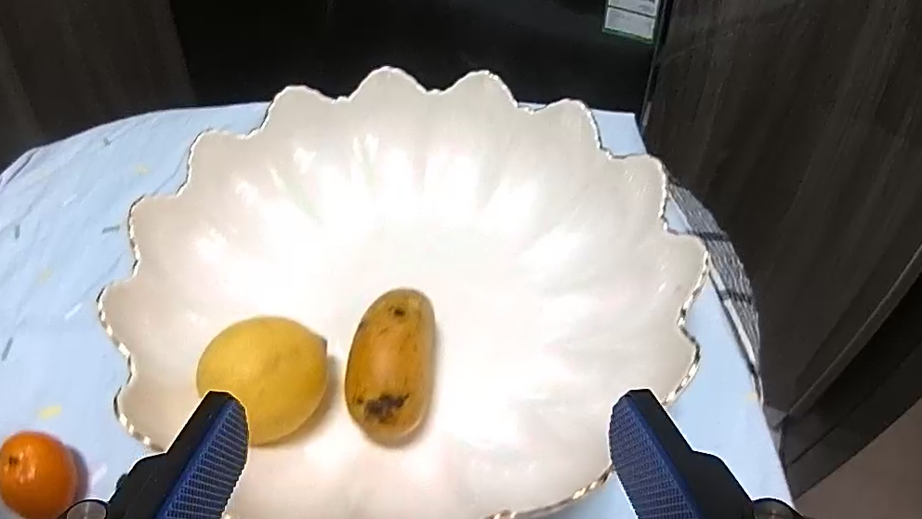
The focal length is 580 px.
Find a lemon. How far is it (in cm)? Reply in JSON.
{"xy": [264, 379], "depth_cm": 22.2}
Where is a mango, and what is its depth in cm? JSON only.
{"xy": [389, 367], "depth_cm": 22.8}
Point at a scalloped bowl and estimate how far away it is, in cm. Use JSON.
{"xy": [513, 198], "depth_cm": 33.9}
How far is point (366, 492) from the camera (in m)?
0.230
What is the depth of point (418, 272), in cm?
32.5
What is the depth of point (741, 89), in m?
0.417
